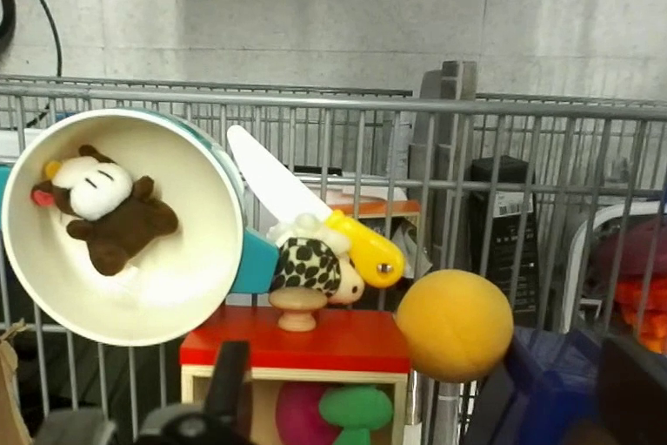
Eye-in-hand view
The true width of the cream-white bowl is 124 mm.
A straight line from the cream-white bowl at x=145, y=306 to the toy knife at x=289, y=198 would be 105 mm long.
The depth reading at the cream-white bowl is 372 mm.
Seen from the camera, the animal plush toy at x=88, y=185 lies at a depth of 341 mm.
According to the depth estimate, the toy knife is 377 mm from the camera.
